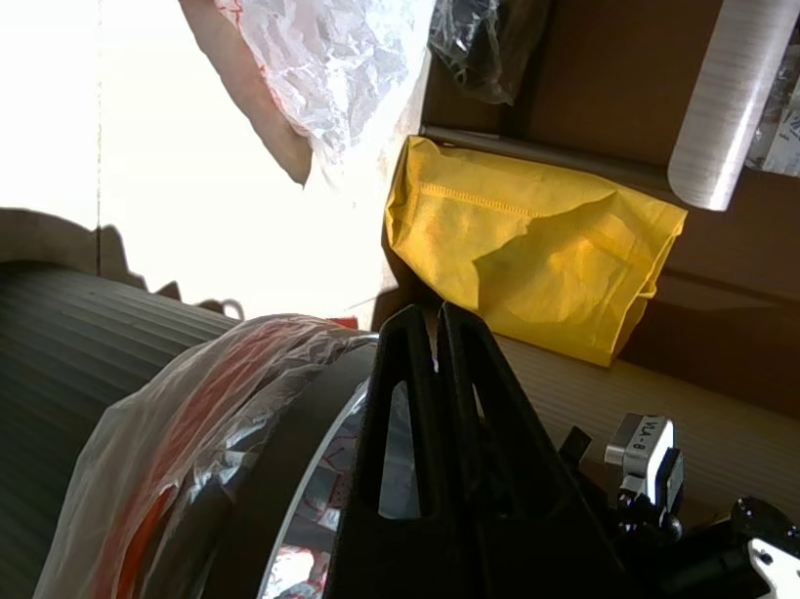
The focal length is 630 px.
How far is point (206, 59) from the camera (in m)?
0.49
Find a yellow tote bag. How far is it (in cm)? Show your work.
Pixel: (533, 242)
Opposite edges: (388, 203), (655, 289)
Size in the image = sqrt((655 - 388)**2 + (289 - 203)**2) = 281 px
Real size ~ 33.9 cm
Depth = focal length * real size / size in the image = 630 * 33.9 / 281 = 76.0 cm
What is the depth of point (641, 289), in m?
0.73
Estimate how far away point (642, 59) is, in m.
0.82
